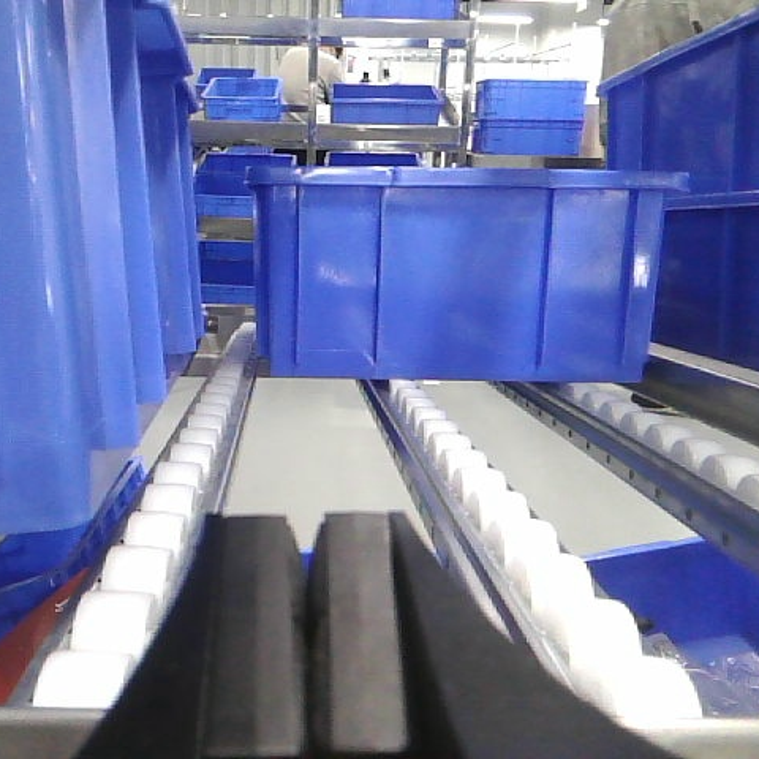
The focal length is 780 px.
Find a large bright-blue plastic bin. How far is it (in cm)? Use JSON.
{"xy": [399, 272], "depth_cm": 63.6}
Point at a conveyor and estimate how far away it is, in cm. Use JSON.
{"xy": [192, 672], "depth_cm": 7.7}
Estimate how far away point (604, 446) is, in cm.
57.8
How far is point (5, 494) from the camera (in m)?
0.251
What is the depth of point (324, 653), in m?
0.080
